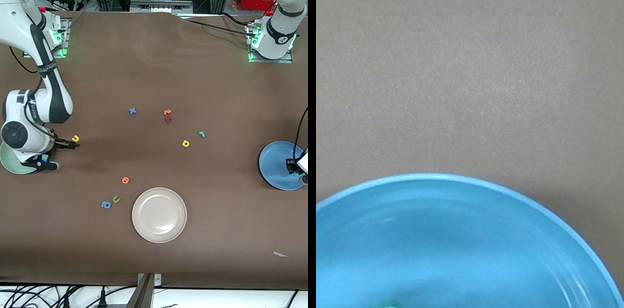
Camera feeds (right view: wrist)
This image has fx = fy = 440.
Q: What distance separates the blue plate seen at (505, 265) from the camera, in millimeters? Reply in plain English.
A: The distance from the camera to the blue plate seen at (505, 265) is 220 mm.
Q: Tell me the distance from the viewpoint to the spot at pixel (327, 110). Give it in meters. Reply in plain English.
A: The spot at pixel (327, 110) sits 0.218 m from the camera.
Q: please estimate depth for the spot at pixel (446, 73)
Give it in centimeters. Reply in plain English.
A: From where the picture was taken, the spot at pixel (446, 73) is about 22.4 cm away.
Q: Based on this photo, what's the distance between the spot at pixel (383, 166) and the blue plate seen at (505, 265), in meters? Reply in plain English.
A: Measured point to point, the spot at pixel (383, 166) and the blue plate seen at (505, 265) are 0.080 m apart.
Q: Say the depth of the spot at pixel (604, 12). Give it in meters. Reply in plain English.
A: From where the picture was taken, the spot at pixel (604, 12) is about 0.232 m away.
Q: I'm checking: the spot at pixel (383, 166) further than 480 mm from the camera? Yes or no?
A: no
